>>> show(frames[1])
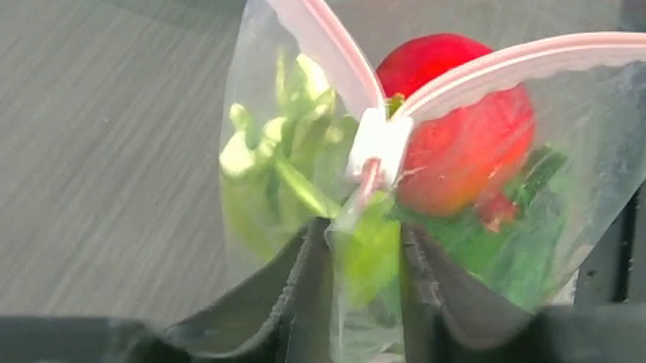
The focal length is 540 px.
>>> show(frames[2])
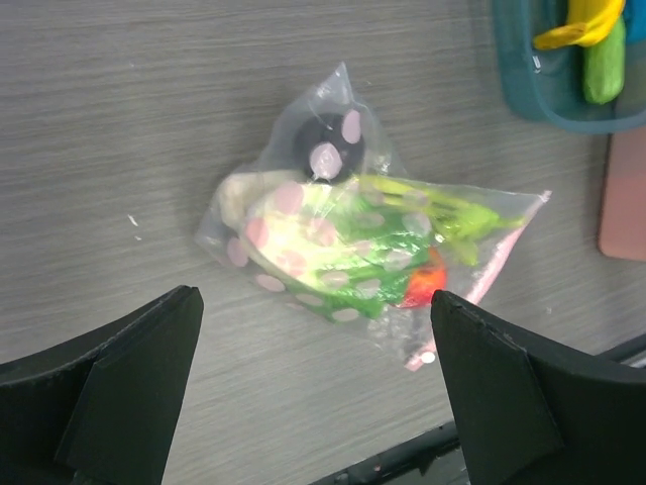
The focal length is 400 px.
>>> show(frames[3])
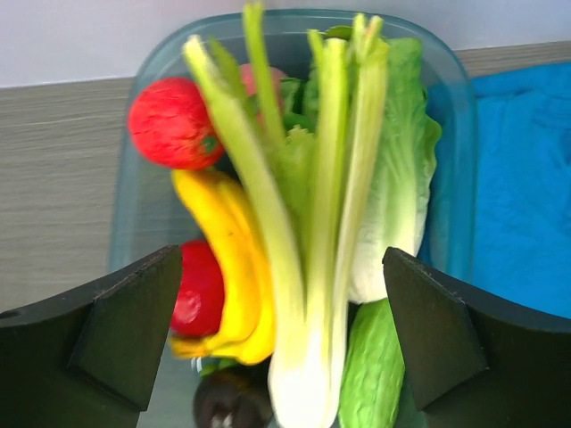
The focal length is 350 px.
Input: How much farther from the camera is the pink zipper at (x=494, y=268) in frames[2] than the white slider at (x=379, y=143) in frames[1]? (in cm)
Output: 30.5 centimeters
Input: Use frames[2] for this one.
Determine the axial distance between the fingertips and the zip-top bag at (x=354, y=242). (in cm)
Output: 13.0 centimeters
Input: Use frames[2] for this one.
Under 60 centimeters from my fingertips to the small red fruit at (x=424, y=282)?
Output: yes
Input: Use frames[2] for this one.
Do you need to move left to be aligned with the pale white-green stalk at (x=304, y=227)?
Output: yes
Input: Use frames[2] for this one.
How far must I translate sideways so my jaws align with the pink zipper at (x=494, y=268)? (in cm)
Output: 18.9 centimeters to the right
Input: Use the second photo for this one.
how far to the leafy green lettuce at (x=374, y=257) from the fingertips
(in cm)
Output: 19.5 centimeters
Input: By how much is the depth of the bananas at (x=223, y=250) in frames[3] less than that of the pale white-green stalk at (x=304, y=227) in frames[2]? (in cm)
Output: 7.0 centimeters
